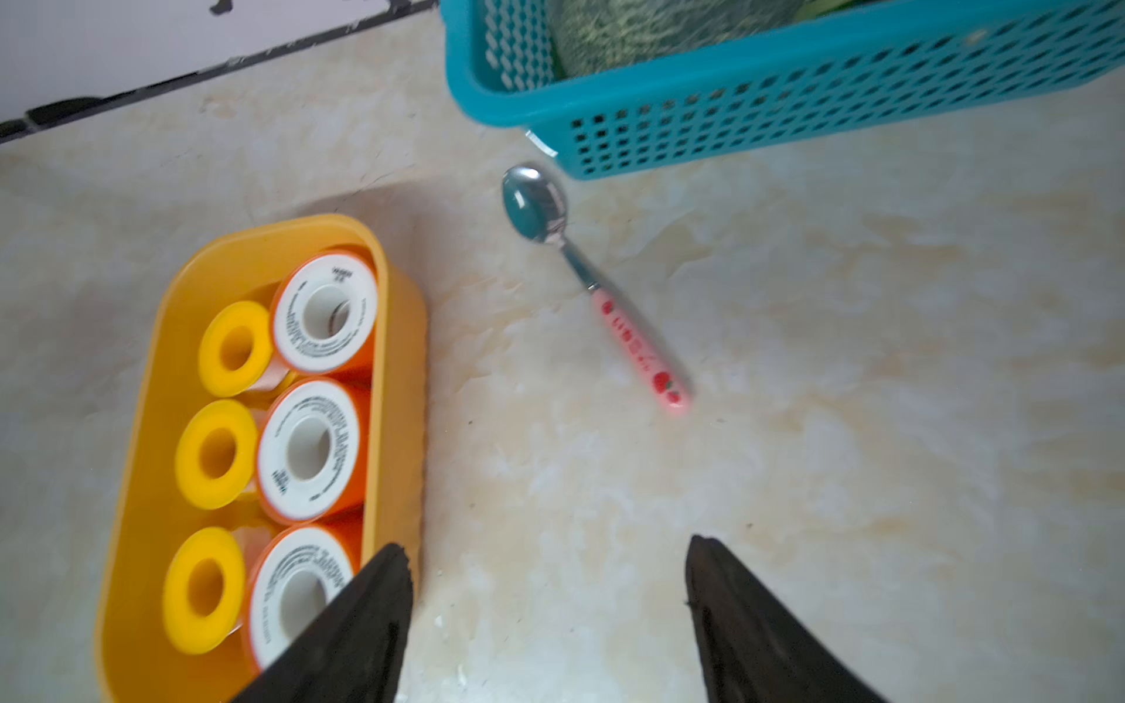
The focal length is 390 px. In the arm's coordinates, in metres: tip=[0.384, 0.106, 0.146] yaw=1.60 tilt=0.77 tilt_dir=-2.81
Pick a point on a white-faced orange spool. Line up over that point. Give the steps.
White-faced orange spool: at (314, 433)
Going straight down, the gripper lands at: (619, 503)
Error right in the picture ~ -0.166 m
Error up in the picture ~ 0.034 m
Picture right, in the arm's axes = (cos(yaw), sin(yaw)) = (cos(1.60), sin(1.60)) = (-0.029, 1.000)
Picture up, in the arm's axes = (-sin(yaw), cos(yaw)) = (-1.000, -0.029)
Move = error right * picture right + error up * picture up = -0.166 * (-0.029, 1.000) + 0.034 * (-1.000, -0.029) = (-0.029, -0.167) m
Target = tip + move = (0.384, 0.106) + (-0.029, -0.167) = (0.355, -0.061) m
Distance to move = sqrt((-0.029)**2 + (-0.167)**2) = 0.169 m
Lined up to begin with (within 0.02 m)? 0.169 >= 0.02, so no
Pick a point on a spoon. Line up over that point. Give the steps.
Spoon: at (533, 196)
Going straight down, the gripper lands at: (619, 503)
Error right in the picture ~ -0.045 m
Error up in the picture ~ 0.172 m
Picture right, in the arm's axes = (cos(yaw), sin(yaw)) = (cos(1.60), sin(1.60)) = (-0.029, 1.000)
Picture up, in the arm's axes = (-sin(yaw), cos(yaw)) = (-1.000, -0.029)
Move = error right * picture right + error up * picture up = -0.045 * (-0.029, 1.000) + 0.172 * (-1.000, -0.029) = (-0.171, -0.050) m
Target = tip + move = (0.384, 0.106) + (-0.171, -0.050) = (0.213, 0.056) m
Distance to move = sqrt((-0.171)**2 + (-0.050)**2) = 0.178 m
Lined up to begin with (within 0.02 m)? 0.178 >= 0.02, so no
